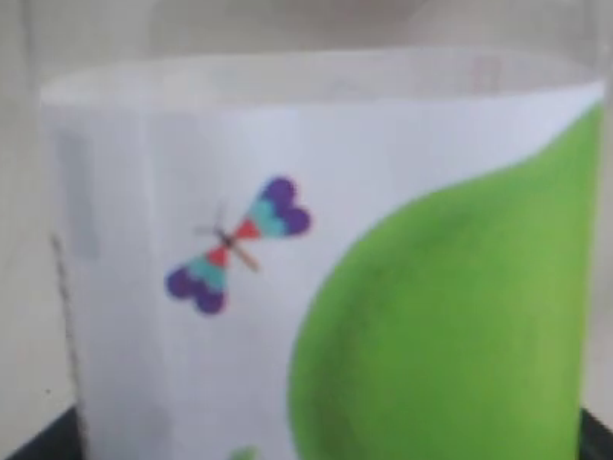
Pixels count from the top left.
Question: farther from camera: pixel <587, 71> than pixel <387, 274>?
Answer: yes

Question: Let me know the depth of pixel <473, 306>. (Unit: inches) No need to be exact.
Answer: 3 inches

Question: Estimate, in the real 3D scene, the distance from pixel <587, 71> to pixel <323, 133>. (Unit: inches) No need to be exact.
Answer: 8 inches

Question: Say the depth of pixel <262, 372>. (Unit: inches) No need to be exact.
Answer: 3 inches

